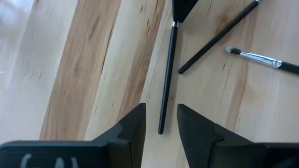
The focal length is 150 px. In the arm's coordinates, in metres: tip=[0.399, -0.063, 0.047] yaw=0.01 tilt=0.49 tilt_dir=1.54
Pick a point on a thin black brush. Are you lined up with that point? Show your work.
Thin black brush: pixel (167, 75)
Spot straight below the gripper: (160, 110)
Error right in the picture ≈ 0.007 m
Error up in the picture ≈ 0.034 m
Picture right, in the arm's axes = (cos(yaw), sin(yaw)) = (cos(0.01), sin(0.01)) = (1.000, 0.010)
Picture up, in the arm's axes = (-sin(yaw), cos(yaw)) = (-0.010, 1.000)
Move = error right × picture right + error up × picture up = 0.007 × (1.000, 0.010) + 0.034 × (-0.010, 1.000) = (0.007, 0.034) m
New position = tip + move = (0.399, -0.063) + (0.007, 0.034) = (0.406, -0.029) m
Length of the move = √(0.007² + 0.034²) = 0.035 m
Lined up (within 0.02 m)? 0.035 ≥ 0.02, so no
